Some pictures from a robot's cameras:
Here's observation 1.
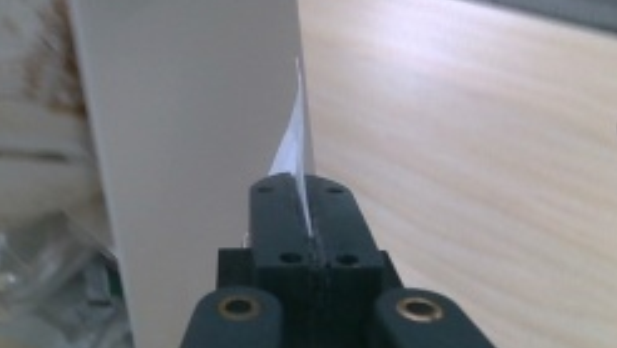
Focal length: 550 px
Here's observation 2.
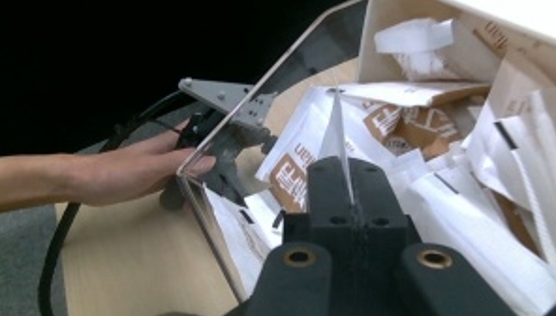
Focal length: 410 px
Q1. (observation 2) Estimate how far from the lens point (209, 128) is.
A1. 35.0cm

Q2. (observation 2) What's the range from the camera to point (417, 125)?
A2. 15.2cm

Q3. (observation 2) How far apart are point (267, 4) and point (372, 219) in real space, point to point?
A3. 61.0cm

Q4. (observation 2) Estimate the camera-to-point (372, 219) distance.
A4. 7.8cm

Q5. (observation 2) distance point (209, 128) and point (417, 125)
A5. 22.7cm

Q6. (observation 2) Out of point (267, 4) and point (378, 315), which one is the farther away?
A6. point (267, 4)

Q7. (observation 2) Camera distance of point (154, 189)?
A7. 38.8cm

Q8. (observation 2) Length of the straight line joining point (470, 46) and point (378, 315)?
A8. 11.4cm

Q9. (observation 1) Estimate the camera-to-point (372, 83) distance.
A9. 42.3cm

